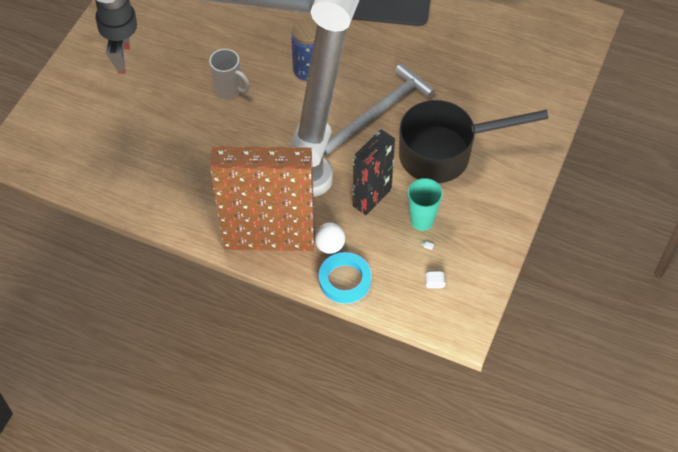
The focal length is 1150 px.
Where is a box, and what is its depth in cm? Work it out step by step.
Pixel: (264, 197)
Endpoints: (215, 198), (313, 198)
Span in the image = 313 - 215 = 98 px
Actual span ~ 20.0 cm
Depth = focal length * actual span / span in the image = 1150 * 20.0 / 98 = 234.7 cm
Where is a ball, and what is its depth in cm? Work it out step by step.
Pixel: (329, 238)
Endpoints: (319, 227), (340, 248)
Span in the image = sqrt((340 - 319)**2 + (248 - 227)**2) = 30 px
Actual span ~ 6.4 cm
Depth = focal length * actual span / span in the image = 1150 * 6.4 / 30 = 245.3 cm
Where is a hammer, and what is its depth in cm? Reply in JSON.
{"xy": [382, 106], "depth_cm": 270.9}
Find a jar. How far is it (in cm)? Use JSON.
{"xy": [302, 46], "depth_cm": 267.1}
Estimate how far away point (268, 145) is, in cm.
267.8
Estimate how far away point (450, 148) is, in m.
2.667
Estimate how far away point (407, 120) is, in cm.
263.4
